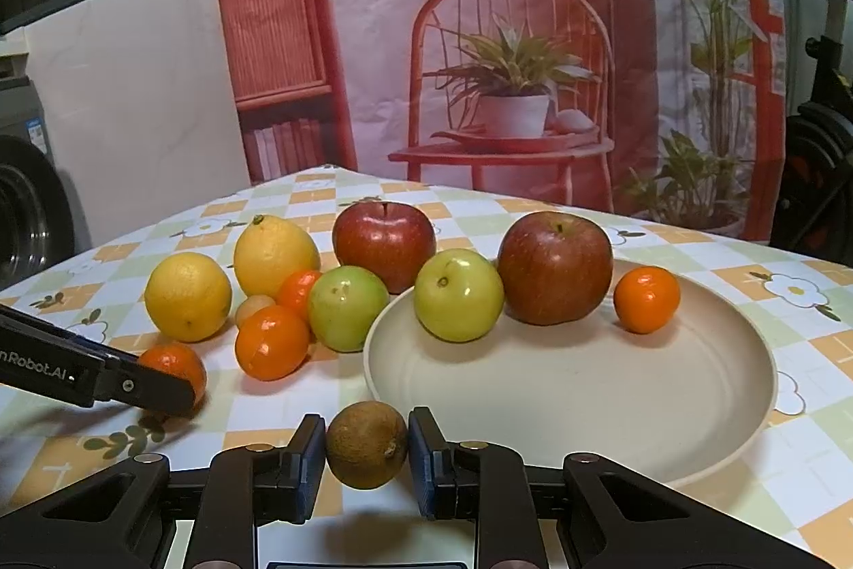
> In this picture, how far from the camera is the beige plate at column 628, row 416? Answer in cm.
19.8cm
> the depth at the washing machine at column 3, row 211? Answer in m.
1.052m
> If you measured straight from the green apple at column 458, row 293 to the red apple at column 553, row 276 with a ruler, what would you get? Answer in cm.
4.9cm
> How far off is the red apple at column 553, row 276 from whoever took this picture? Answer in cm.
24.2cm
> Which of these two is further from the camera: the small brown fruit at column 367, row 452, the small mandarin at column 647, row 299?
the small mandarin
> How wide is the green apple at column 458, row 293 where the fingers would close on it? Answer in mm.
47mm
